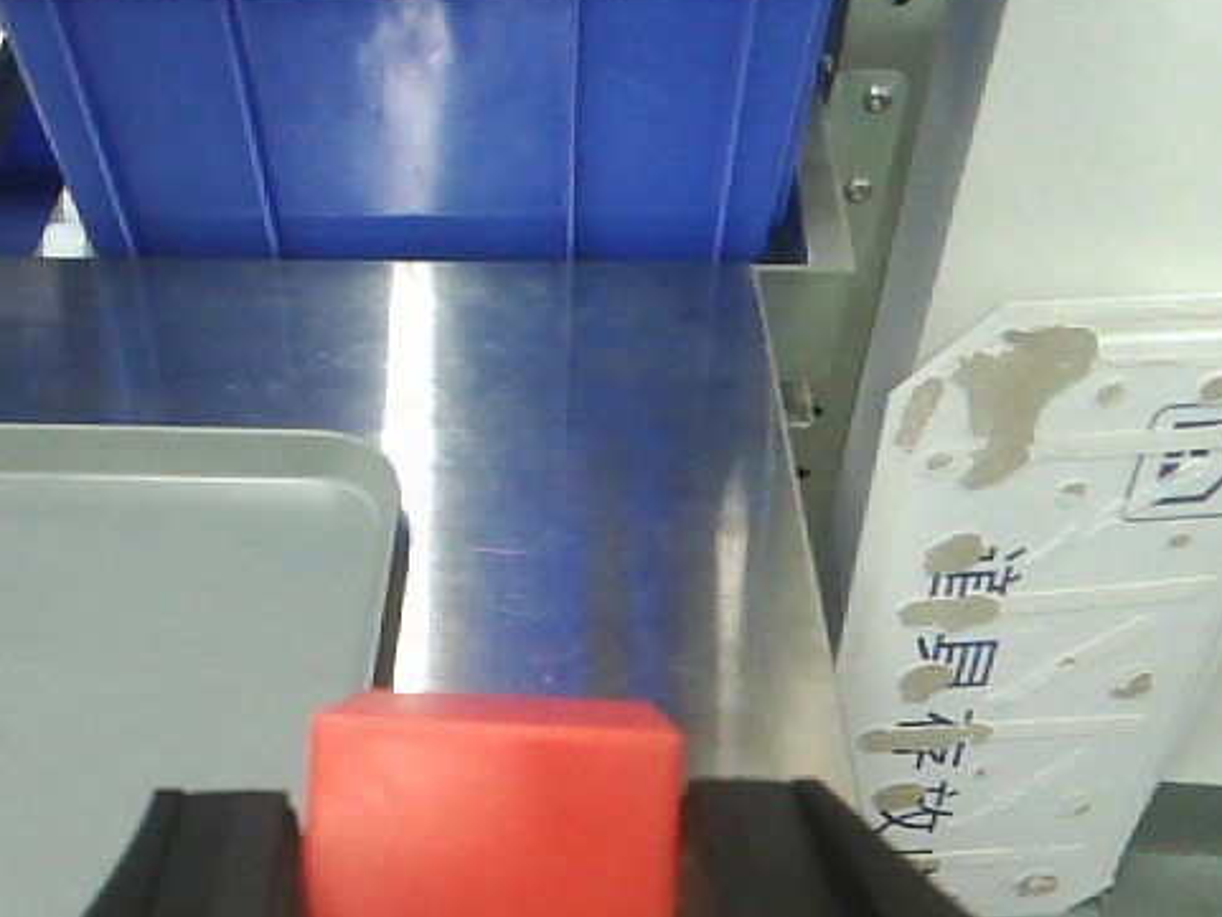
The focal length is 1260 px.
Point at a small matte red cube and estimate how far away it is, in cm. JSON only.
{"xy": [491, 905], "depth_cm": 10.6}
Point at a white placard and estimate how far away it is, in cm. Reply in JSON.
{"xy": [1096, 600], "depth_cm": 87.0}
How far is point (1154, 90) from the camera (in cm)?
64.2
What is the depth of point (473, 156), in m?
0.517
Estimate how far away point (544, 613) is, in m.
0.385
